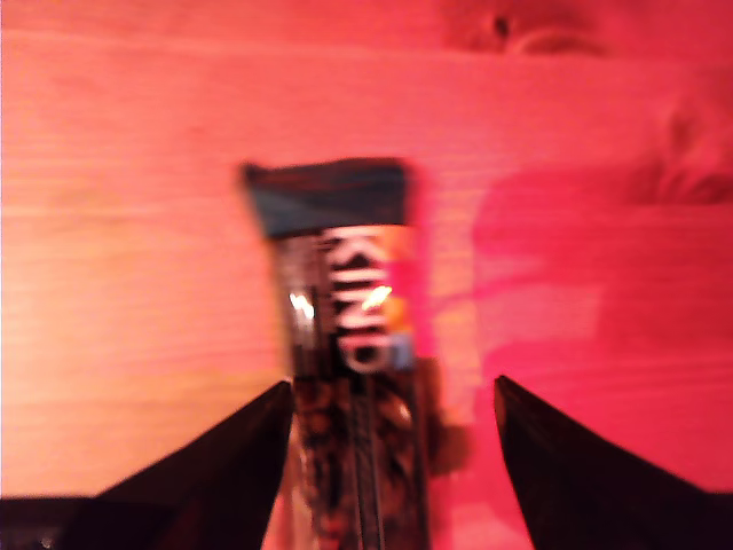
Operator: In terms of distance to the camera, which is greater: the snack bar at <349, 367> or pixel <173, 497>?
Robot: The snack bar at <349, 367>.
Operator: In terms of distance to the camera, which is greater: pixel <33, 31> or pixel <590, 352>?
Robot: Pixel <590, 352>.
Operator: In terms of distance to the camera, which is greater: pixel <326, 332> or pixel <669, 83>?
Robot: Pixel <669, 83>.
